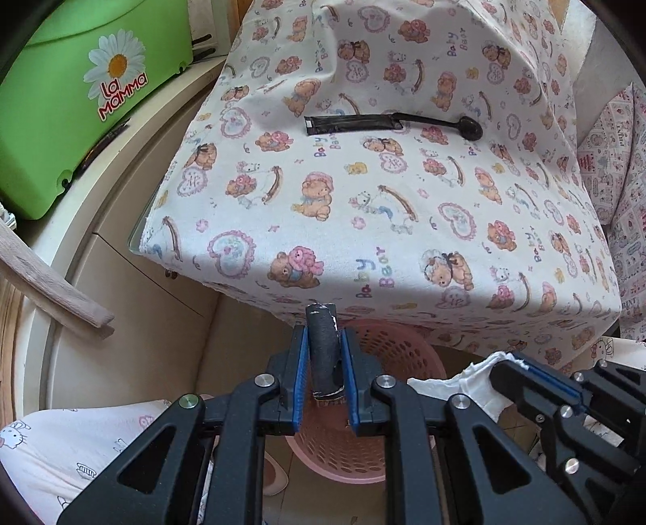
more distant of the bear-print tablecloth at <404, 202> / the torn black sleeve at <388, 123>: The torn black sleeve
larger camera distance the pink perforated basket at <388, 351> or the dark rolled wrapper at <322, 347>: The pink perforated basket
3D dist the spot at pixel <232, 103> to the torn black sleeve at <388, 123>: 17.6 cm
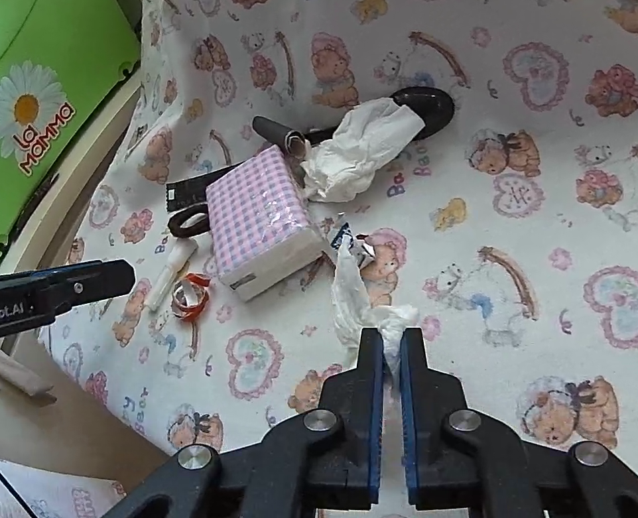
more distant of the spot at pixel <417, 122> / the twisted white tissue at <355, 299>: The spot at pixel <417, 122>
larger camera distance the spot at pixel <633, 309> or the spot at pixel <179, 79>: The spot at pixel <179, 79>
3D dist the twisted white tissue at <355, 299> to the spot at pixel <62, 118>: 46.8 cm
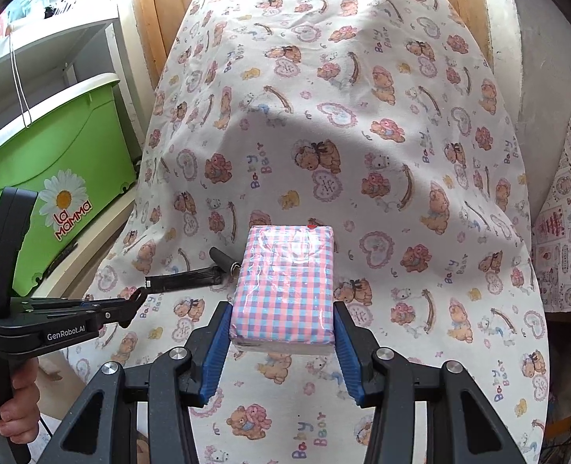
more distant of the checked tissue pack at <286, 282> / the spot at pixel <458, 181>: The spot at pixel <458, 181>
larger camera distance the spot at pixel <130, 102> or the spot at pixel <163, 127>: The spot at pixel <130, 102>
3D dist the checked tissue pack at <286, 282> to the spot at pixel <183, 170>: 19.5 cm
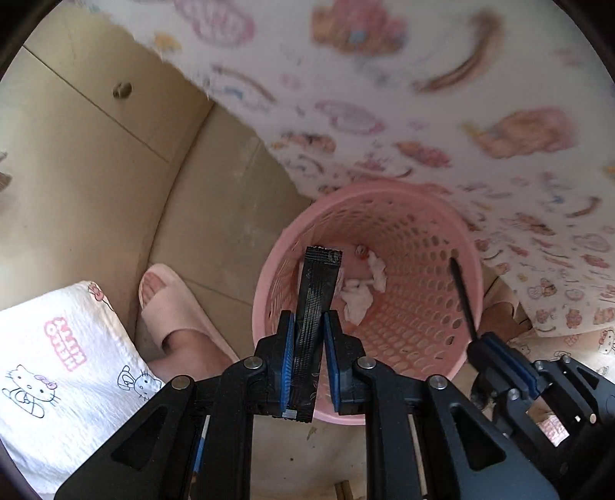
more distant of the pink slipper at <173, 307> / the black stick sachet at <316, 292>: The pink slipper
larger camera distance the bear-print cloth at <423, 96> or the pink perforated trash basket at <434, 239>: The pink perforated trash basket
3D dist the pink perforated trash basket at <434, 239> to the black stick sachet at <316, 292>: 19.2 cm
